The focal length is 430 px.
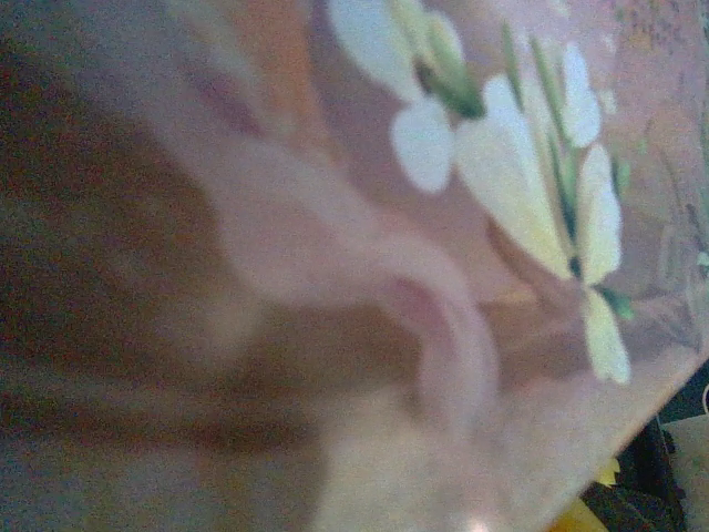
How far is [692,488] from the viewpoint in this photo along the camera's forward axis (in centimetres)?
13.0

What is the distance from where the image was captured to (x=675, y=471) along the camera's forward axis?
13.2 cm

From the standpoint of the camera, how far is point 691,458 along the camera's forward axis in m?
0.132

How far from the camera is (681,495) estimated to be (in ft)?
0.426

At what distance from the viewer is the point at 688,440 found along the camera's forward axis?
134 millimetres
